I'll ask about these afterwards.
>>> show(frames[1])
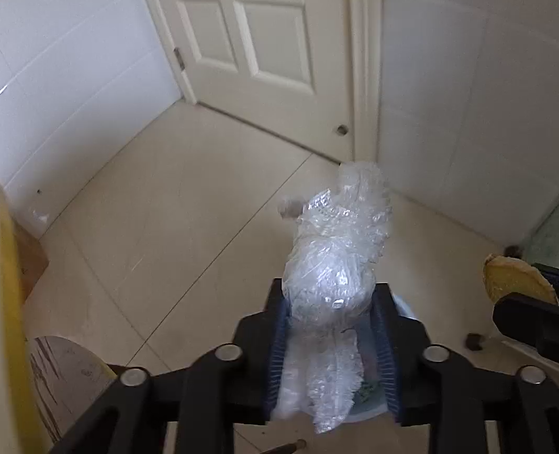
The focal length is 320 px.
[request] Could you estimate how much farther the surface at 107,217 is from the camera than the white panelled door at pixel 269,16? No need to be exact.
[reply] 14in
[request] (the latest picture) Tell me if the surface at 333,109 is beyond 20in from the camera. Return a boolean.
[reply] true
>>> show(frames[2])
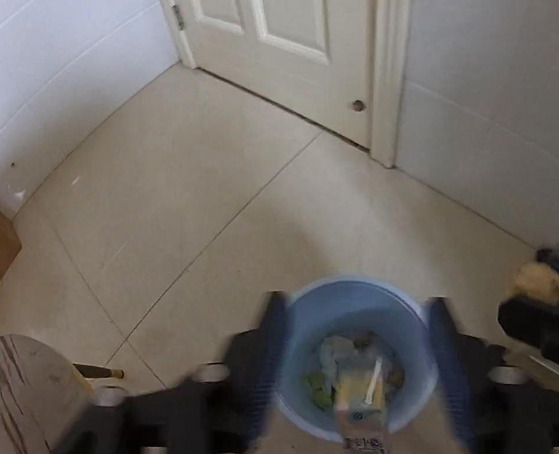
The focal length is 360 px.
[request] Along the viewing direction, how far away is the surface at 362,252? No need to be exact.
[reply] 31in
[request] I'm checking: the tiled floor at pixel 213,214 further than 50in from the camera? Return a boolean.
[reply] false
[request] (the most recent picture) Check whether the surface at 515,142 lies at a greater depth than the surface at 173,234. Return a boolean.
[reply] false
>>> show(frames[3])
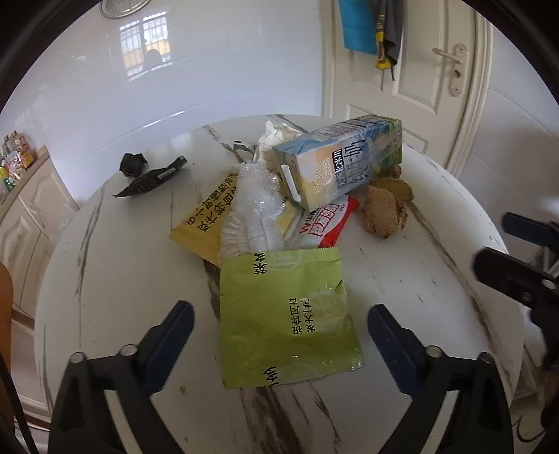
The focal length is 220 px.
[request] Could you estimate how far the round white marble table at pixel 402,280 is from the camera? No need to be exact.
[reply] 6in
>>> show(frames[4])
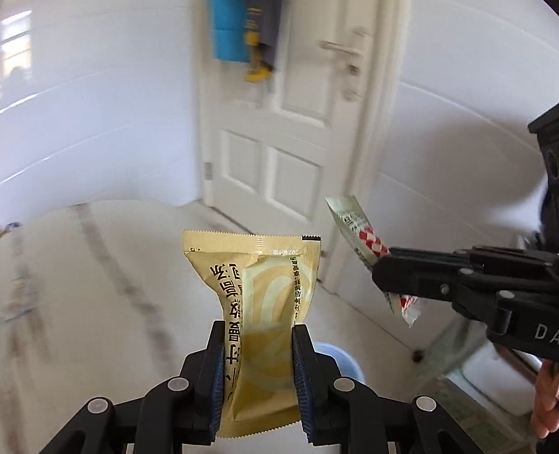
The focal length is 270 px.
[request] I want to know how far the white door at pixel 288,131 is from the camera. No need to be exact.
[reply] 38in
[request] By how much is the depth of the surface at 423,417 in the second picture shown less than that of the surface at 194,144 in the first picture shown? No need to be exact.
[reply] 23in
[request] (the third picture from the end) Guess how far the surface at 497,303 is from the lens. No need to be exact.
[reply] 26in
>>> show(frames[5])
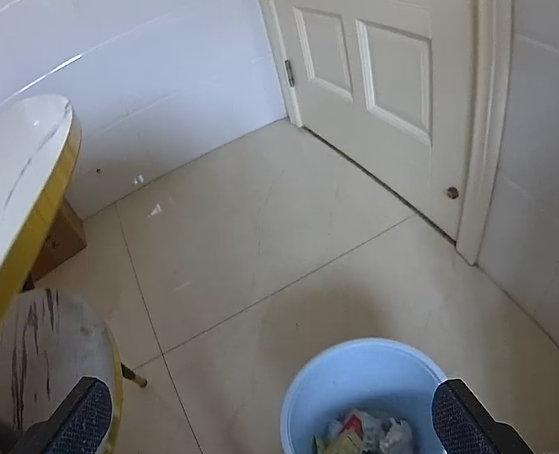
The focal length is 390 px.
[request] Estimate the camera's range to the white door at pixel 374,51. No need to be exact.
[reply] 32in
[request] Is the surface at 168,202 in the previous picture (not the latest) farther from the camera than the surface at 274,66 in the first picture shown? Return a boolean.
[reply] true
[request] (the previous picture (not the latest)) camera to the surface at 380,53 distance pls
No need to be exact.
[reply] 24in
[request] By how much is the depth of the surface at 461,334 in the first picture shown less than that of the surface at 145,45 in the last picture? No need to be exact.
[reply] 18in
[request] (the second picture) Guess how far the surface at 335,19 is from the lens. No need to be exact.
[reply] 27in
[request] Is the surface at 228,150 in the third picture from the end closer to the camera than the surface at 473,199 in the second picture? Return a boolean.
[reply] true
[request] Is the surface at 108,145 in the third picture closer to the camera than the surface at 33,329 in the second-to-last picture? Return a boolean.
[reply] false
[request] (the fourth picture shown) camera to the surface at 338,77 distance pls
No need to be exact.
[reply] 29in
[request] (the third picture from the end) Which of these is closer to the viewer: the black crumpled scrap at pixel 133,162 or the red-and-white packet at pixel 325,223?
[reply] the red-and-white packet
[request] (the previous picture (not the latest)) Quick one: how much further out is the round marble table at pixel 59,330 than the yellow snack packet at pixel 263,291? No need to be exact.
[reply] 3in
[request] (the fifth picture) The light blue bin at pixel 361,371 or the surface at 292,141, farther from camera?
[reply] the surface at 292,141
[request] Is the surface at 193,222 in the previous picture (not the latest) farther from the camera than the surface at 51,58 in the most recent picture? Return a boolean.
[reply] false
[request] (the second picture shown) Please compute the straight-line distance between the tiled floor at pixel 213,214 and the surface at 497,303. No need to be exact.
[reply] 27in
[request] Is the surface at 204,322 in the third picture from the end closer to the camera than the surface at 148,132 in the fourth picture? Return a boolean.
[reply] true
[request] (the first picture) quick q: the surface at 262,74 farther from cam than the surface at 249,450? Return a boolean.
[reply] true
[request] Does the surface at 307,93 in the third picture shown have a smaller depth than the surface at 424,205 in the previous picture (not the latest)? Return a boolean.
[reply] false
